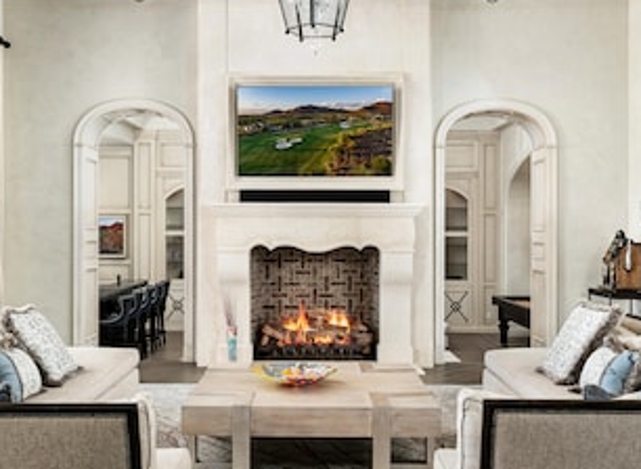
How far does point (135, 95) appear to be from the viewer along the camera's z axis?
10196 millimetres

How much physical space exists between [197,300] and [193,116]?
5.96 ft

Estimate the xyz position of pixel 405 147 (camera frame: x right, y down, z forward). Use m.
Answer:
(0.81, -0.83, 9.85)

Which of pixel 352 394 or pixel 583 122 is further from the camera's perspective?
pixel 583 122

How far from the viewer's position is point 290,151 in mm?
9795

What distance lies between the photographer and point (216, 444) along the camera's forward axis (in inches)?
252

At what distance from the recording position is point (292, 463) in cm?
592

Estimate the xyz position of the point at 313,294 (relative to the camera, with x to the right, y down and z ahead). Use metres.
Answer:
(-0.07, 0.59, 10.43)

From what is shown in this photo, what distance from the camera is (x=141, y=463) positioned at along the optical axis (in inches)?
134

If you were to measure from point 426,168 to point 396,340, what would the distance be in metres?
1.66

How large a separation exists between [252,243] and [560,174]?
3126 millimetres

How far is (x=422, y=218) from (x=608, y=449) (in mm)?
6637

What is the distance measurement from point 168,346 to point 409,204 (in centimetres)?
359

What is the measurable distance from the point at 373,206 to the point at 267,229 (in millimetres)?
1029

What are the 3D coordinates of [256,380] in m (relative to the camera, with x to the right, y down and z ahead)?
(-0.39, 0.88, 6.38)

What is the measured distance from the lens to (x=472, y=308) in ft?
44.9

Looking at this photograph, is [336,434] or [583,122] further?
[583,122]

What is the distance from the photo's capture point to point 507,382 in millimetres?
6704

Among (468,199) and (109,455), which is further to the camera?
(468,199)

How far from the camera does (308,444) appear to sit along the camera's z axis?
20.8 feet

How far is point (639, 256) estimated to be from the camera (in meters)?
9.44

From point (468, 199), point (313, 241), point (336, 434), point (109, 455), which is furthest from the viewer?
point (468, 199)

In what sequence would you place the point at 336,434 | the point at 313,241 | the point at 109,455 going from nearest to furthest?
the point at 109,455
the point at 336,434
the point at 313,241
